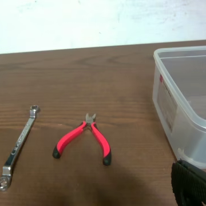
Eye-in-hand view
Measured sideways from the fingers, the position of the steel wrench at 17,147 is 10.2cm left.
